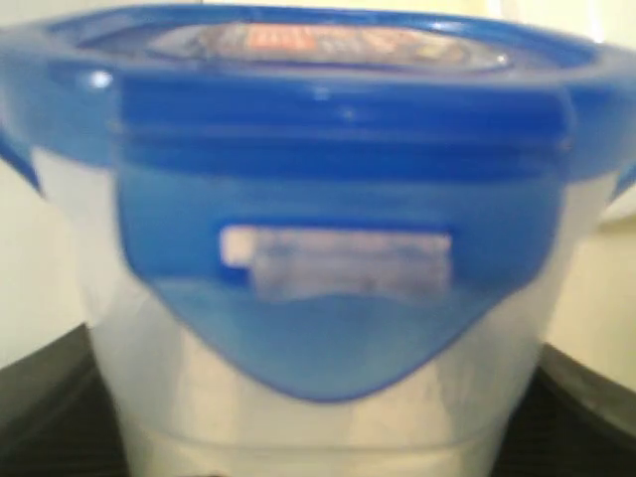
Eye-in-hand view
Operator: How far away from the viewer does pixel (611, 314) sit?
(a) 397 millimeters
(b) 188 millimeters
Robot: b
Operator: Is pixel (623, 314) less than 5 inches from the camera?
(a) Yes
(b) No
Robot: b
